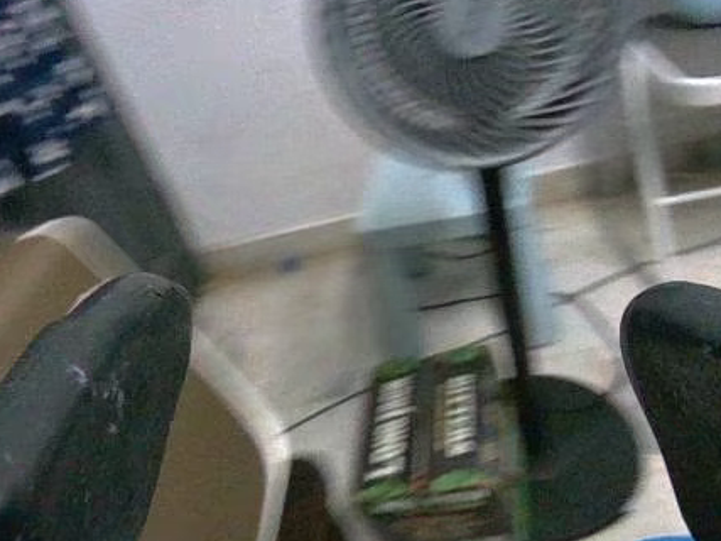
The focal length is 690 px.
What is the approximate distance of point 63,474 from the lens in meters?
0.06

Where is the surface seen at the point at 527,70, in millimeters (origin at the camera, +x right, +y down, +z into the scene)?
(133, -159, 547)

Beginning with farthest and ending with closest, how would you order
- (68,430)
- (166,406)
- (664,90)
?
(664,90) → (166,406) → (68,430)

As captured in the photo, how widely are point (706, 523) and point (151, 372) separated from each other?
7.0cm

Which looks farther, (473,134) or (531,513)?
(531,513)

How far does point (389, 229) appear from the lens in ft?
3.47

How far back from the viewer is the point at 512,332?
83.6 cm

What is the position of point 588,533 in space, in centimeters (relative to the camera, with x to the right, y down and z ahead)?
(28.5, 32.9, 85.4)

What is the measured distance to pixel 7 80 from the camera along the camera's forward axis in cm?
89.3

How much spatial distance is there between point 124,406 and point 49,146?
932mm

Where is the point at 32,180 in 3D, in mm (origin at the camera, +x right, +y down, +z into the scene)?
(-435, -120, 916)

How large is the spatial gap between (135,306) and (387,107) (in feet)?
1.66

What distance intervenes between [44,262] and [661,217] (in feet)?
3.22

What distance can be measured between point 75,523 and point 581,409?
99.8cm

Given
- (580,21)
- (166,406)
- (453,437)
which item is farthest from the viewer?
(453,437)

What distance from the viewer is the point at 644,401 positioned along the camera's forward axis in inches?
3.94

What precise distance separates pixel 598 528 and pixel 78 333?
0.91m

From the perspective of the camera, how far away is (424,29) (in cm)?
54.0

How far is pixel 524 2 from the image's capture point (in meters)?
0.53

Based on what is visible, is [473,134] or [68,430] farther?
[473,134]

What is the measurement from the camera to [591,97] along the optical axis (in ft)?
1.79

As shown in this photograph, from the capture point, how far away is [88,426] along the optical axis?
67 millimetres

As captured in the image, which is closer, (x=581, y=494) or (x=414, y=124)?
(x=414, y=124)
